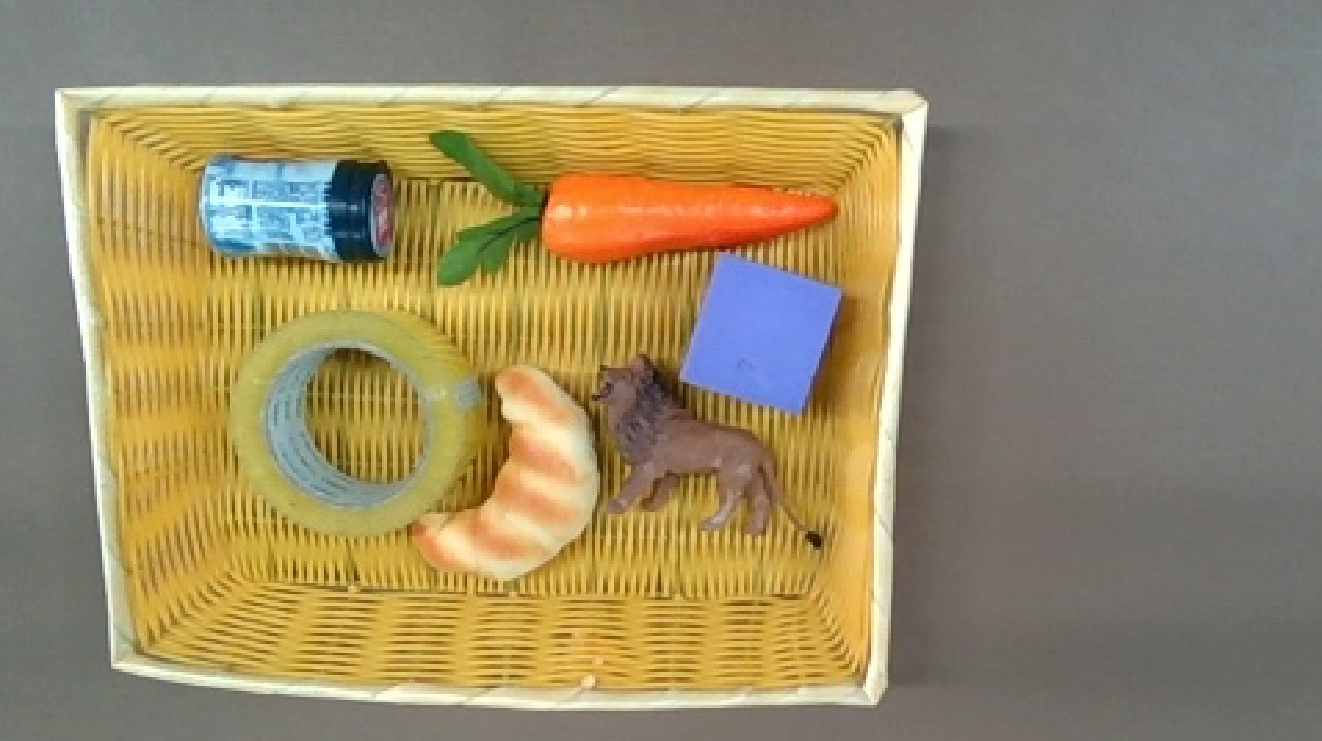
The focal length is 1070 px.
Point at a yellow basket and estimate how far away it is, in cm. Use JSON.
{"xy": [659, 612], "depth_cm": 57.5}
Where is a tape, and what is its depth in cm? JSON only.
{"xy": [283, 460], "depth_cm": 52.5}
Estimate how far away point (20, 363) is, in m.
0.566
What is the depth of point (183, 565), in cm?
56.4
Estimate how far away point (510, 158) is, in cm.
51.6
